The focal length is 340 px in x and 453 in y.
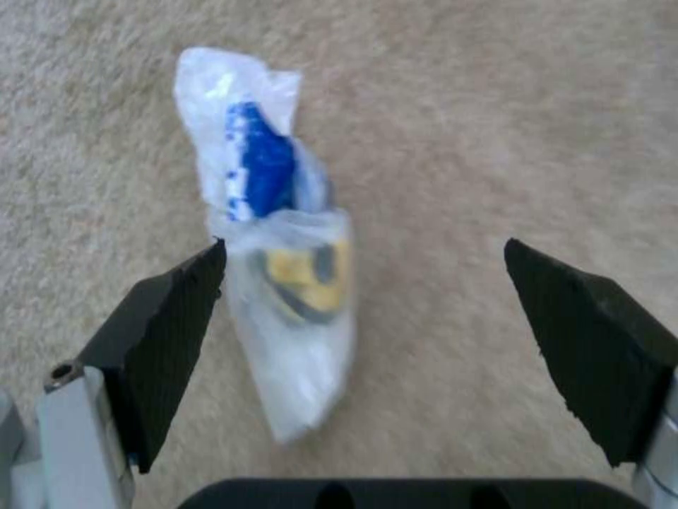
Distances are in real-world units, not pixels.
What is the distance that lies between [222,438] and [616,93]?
0.975 feet

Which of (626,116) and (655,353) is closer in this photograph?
(655,353)

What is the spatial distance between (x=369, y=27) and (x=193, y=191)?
0.486ft

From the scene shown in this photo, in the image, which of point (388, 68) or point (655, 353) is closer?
point (655, 353)

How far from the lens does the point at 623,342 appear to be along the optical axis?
77 mm

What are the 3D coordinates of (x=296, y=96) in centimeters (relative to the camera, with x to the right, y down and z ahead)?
(-2.9, -7.8, 22.6)

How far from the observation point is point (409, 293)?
0.190 m

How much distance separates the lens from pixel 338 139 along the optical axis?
0.713ft

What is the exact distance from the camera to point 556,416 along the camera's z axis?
174 mm

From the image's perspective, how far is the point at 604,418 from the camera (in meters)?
0.082

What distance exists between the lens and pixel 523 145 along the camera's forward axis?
22.0cm

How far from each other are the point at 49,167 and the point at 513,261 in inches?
10.16

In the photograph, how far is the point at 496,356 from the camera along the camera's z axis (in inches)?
7.14

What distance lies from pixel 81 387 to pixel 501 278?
19.1 centimetres

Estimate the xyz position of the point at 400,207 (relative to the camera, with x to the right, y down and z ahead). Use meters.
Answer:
(0.036, -0.021, 0.205)

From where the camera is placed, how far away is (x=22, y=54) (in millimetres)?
231
